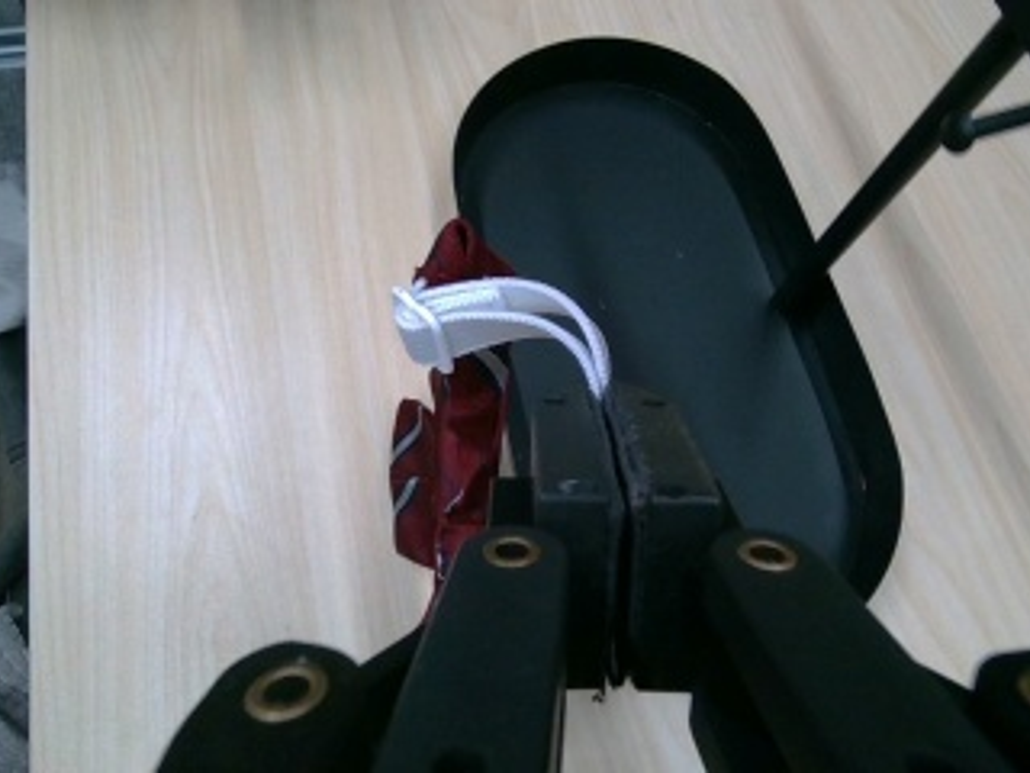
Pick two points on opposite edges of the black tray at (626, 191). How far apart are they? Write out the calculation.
True size ≈ 26.4 cm
Opposite edges: (516, 62), (899, 479)
Size in pixels = √((899 − 516)² + (479 − 62)²) = 566 px
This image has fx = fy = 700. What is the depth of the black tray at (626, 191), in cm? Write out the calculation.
Distance = focal length × true size / size in pixels = 700 × 26.4 / 566 = 32.7 cm
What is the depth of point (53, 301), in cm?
31.5
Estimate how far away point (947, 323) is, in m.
0.344
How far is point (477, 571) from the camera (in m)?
0.068
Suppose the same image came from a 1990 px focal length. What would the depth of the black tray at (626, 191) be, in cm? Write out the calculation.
Distance = focal length × true size / size in pixels = 1990 × 26.4 / 566 = 92.8 cm
